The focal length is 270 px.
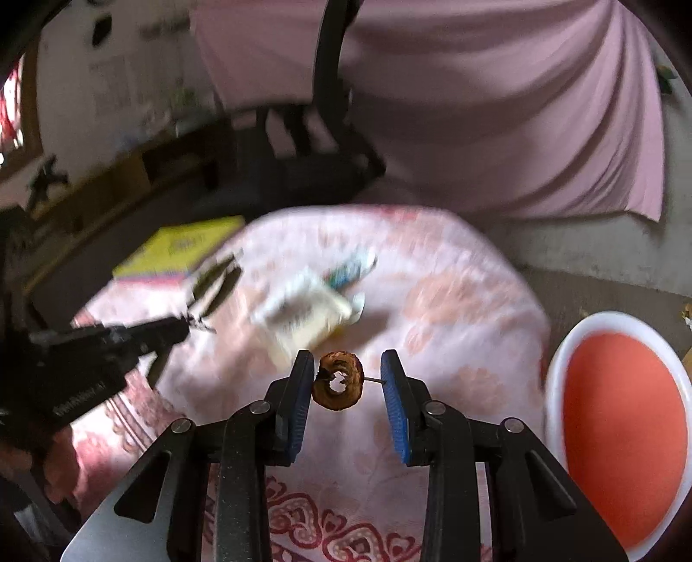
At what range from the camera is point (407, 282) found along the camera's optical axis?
213 mm

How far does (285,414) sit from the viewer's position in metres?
0.076

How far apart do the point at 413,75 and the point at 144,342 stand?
0.948 metres

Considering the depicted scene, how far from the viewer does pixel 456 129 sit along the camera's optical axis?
708mm

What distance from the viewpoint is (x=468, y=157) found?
0.757 metres

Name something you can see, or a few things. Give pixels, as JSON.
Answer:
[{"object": "curled brown dried ring", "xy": [338, 381]}]

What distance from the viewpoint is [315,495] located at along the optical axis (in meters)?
0.096

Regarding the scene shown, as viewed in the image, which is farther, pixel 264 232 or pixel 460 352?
pixel 264 232

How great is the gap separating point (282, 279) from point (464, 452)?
0.704 feet

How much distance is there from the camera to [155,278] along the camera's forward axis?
280 mm

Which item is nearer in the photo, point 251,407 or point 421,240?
point 251,407

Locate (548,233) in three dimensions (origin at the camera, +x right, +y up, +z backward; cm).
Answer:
(85.5, 23.0, -84.6)

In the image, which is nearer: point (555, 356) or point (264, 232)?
point (555, 356)

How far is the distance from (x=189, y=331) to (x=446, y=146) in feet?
2.988

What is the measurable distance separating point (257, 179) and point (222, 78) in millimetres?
758

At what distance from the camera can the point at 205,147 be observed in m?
0.852

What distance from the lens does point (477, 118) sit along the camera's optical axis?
2.162 feet

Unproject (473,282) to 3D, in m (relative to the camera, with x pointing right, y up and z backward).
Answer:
(0.107, 0.005, -0.200)
